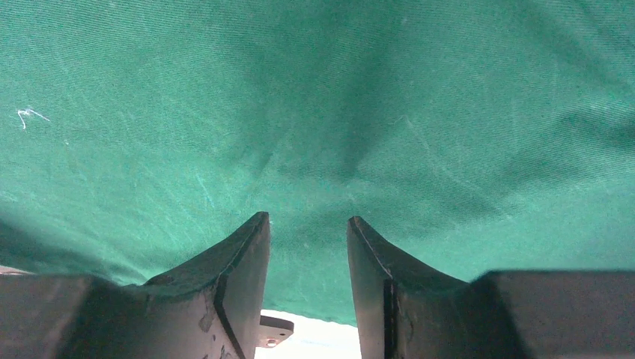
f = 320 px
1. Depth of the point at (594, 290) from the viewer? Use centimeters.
It's 3cm away.
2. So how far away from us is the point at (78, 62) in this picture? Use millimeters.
Roughly 121mm.
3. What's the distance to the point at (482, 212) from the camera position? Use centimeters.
It's roughly 19cm from the lens.
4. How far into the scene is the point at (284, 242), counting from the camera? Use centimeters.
21cm from the camera.
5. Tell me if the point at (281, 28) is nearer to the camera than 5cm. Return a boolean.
False
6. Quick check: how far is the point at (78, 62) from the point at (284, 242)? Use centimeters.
I get 14cm.
